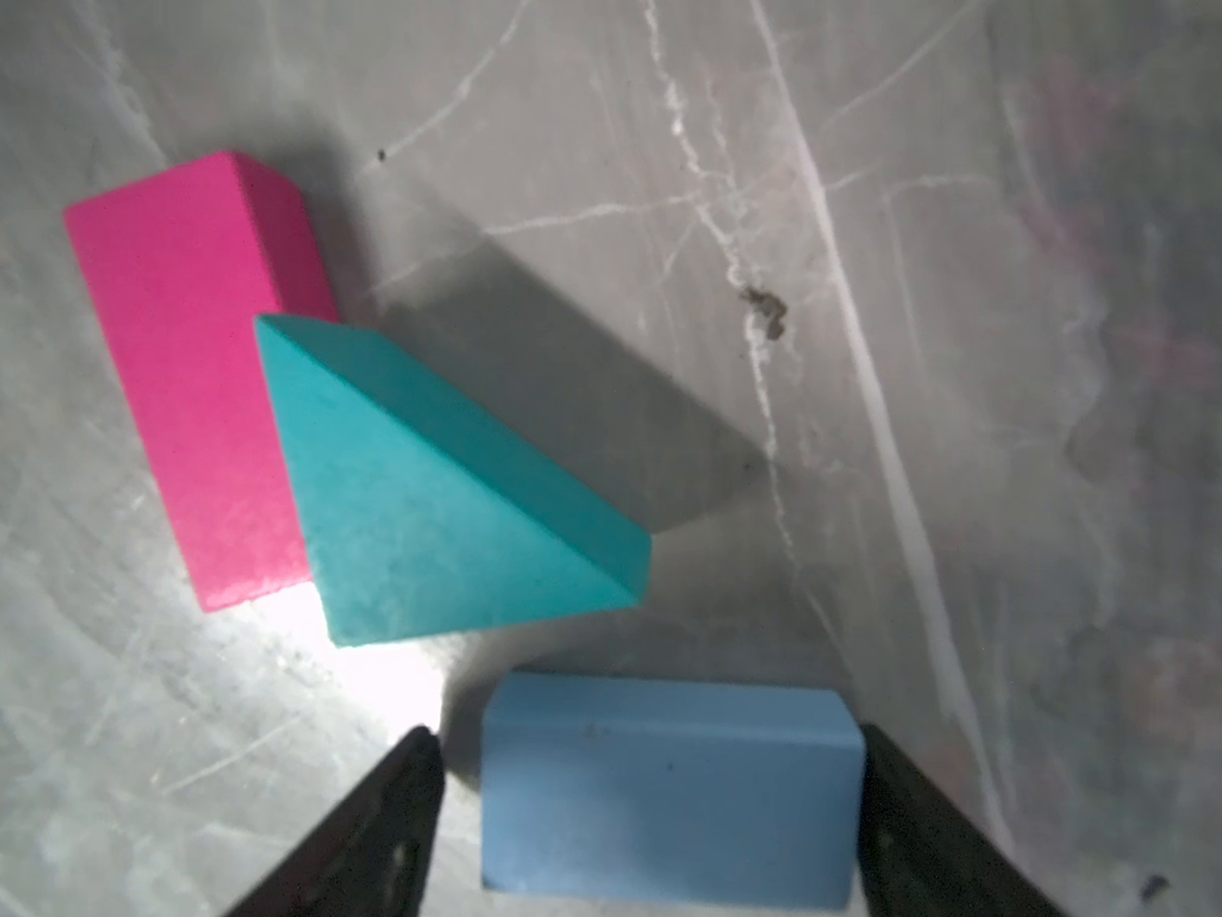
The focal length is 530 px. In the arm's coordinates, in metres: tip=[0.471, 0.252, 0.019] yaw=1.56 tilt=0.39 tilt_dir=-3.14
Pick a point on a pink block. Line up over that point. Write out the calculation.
Pink block: at (193, 380)
Going straight down, the gripper lands at: (641, 765)
Gap right in the picture ~ -0.067 m
Gap up in the picture ~ 0.063 m
Picture right, in the arm's axes = (cos(yaw), sin(yaw)) = (cos(1.56), sin(1.56)) = (0.011, 1.000)
Picture up, in the arm's axes = (-sin(yaw), cos(yaw)) = (-1.000, 0.011)
Move = gap right * picture right + gap up * picture up = -0.067 * (0.011, 1.000) + 0.063 * (-1.000, 0.011) = (-0.064, -0.066) m
Target = tip + move = (0.471, 0.252) + (-0.064, -0.066) = (0.407, 0.186) m
Length of the move = sqrt((-0.064)**2 + (-0.066)**2) = 0.092 m
Lined up to begin with (within 0.02 m)? 0.092 >= 0.02, so no
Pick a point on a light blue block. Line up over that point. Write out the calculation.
Light blue block: at (664, 794)
Going straight down, the gripper lands at: (641, 765)
Gap right in the picture ~ 0.003 m
Gap up in the picture ~ 0.005 m (measured parallel to the ground, though from here the point appears below the landing spot)
Picture right, in the arm's axes = (cos(yaw), sin(yaw)) = (cos(1.56), sin(1.56)) = (0.011, 1.000)
Picture up, in the arm's axes = (-sin(yaw), cos(yaw)) = (-1.000, 0.011)
Move = gap right * picture right + gap up * picture up = 0.003 * (0.011, 1.000) + 0.005 * (-1.000, 0.011) = (-0.005, 0.003) m
Target = tip + move = (0.471, 0.252) + (-0.005, 0.003) = (0.466, 0.255) m
Length of the move = sqrt((-0.005)**2 + 0.003**2) = 0.006 m
Lined up to begin with (within 0.02 m)? 0.006 < 0.02, so yes
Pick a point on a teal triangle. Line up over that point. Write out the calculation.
Teal triangle: at (439, 504)
Going straight down, the gripper lands at: (641, 765)
Gap right in the picture ~ -0.027 m
Gap up in the picture ~ 0.048 m
Picture right, in the arm's axes = (cos(yaw), sin(yaw)) = (cos(1.56), sin(1.56)) = (0.011, 1.000)
Picture up, in the arm's axes = (-sin(yaw), cos(yaw)) = (-1.000, 0.011)
Move = gap right * picture right + gap up * picture up = -0.027 * (0.011, 1.000) + 0.048 * (-1.000, 0.011) = (-0.048, -0.026) m
Target = tip + move = (0.471, 0.252) + (-0.048, -0.026) = (0.423, 0.226) m
Length of the move = sqrt((-0.048)**2 + (-0.026)**2) = 0.055 m
Lined up to begin with (within 0.02 m)? 0.055 >= 0.02, so no
